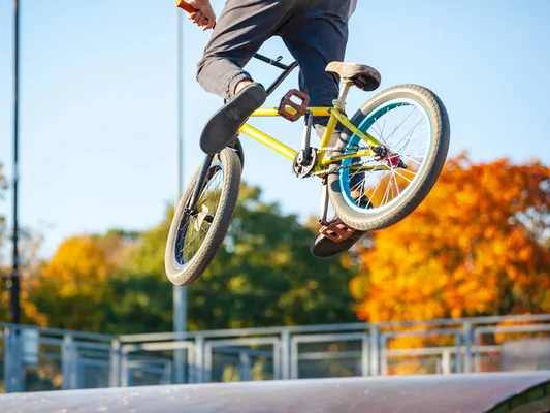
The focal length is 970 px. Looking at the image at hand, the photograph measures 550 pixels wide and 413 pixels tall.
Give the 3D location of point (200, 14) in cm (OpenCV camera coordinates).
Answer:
(-38, -99, 499)

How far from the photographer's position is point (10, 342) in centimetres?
1388

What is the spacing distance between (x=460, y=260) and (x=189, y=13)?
2671 cm

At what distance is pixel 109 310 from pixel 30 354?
95.9 ft

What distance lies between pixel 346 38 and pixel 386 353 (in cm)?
1082

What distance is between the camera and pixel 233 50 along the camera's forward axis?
475cm

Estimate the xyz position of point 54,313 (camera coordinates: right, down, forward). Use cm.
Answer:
(-832, 403, 3649)

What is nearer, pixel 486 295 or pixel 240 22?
pixel 240 22

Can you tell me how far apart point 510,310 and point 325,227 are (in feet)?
89.4

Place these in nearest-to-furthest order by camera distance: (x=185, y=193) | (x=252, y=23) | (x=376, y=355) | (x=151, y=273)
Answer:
(x=252, y=23)
(x=185, y=193)
(x=376, y=355)
(x=151, y=273)

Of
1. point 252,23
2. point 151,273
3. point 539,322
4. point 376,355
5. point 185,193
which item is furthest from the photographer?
point 151,273

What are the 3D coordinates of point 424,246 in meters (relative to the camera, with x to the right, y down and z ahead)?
(4.78, 1.27, 30.88)

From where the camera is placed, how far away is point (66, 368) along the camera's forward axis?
48.1 feet

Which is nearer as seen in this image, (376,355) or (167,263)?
(167,263)

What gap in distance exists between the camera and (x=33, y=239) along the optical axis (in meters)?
38.4

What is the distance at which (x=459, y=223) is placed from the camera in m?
30.2

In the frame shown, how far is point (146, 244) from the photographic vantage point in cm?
5021

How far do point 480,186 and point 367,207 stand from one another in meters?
26.2

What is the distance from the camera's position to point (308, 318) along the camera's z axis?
144 ft

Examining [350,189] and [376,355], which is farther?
[376,355]

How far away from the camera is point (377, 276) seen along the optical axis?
105ft

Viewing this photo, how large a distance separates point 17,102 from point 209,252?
57.9 ft

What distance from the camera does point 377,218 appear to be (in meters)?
4.44
